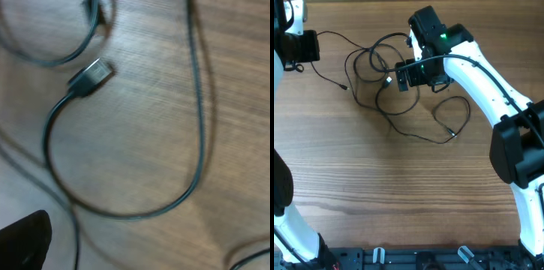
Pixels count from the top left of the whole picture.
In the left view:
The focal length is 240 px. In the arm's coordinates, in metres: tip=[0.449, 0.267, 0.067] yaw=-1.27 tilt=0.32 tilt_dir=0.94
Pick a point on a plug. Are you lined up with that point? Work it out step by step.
Plug: at (91, 76)
Going straight down, the gripper lands at: (191, 167)
Gap right in the image ~ -0.069 m
Gap up in the image ~ 0.060 m
Image right, in the arm's axes = (cos(yaw), sin(yaw)) = (cos(-1.27), sin(-1.27)) = (0.296, -0.955)
Image up, in the arm's axes = (-sin(yaw), cos(yaw)) = (0.955, 0.296)
Move = gap right * image right + gap up * image up = -0.069 * (0.296, -0.955) + 0.060 * (0.955, 0.296) = (0.037, 0.084) m
New position = tip + move = (0.449, 0.267) + (0.037, 0.084) = (0.486, 0.351) m
Length of the move = sqrt(0.037**2 + 0.084**2) = 0.092 m
Lined up (within 0.02 m)? 0.092 >= 0.02, so no
